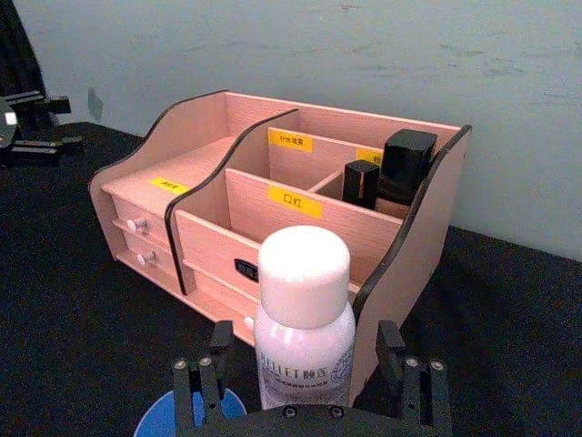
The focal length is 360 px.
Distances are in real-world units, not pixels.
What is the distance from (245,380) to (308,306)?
0.507 ft

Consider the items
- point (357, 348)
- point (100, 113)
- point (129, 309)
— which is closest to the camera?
point (357, 348)

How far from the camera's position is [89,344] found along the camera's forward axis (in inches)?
11.11

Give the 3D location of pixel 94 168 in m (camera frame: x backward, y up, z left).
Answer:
(-0.589, 0.082, 0.322)

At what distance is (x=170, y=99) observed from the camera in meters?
0.631

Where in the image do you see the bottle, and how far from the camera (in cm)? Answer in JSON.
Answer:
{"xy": [302, 319], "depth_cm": 13.2}

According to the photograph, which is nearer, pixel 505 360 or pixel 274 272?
pixel 274 272

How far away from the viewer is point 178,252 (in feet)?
0.958

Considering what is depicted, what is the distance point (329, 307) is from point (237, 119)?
1.124 feet

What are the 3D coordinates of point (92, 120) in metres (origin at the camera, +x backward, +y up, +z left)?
(-0.826, 0.228, 0.457)

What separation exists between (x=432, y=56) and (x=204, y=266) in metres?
0.303

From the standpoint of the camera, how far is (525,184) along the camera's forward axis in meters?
0.363

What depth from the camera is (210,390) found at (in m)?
0.123

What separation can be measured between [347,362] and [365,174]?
14.0cm

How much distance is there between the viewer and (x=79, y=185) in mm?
534

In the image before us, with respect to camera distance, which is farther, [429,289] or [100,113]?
[100,113]

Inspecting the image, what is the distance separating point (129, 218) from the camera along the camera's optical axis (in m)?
0.341

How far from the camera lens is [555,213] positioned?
0.359 m
